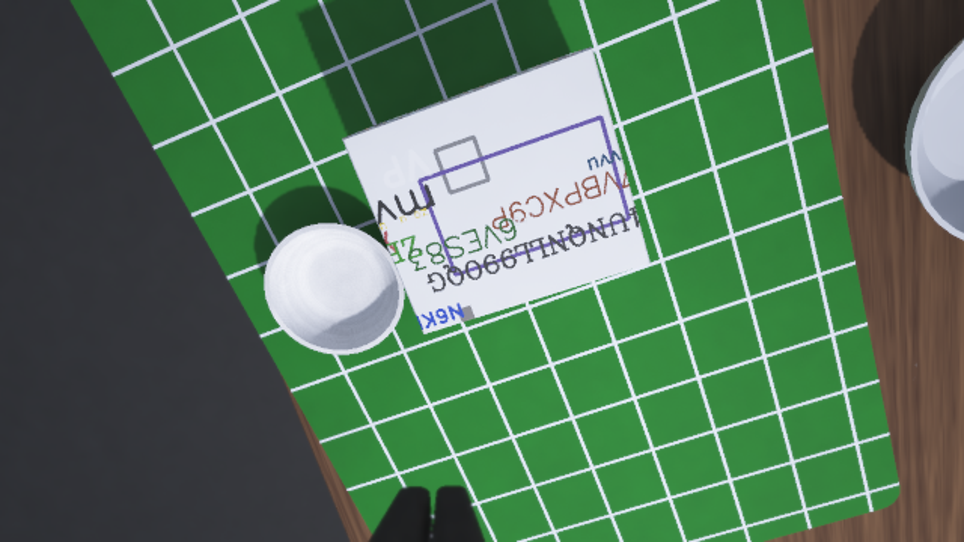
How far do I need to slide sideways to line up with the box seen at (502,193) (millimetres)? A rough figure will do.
Right by 17 mm
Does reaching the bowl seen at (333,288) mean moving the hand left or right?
Left
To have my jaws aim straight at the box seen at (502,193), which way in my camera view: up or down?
Up
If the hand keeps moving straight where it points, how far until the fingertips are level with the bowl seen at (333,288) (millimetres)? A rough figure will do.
Approx. 246 mm
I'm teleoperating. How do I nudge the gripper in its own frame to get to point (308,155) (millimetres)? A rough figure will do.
Left by 91 mm; up by 23 mm; forward by 251 mm
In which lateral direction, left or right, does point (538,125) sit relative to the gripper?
Right
